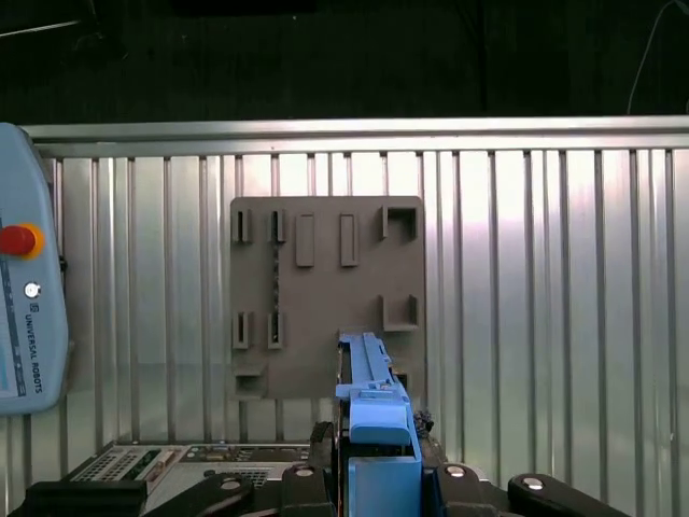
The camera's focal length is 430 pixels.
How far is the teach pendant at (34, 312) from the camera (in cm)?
43.6
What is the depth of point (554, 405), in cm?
46.6
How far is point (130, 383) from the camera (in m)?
0.462
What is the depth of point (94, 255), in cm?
46.3
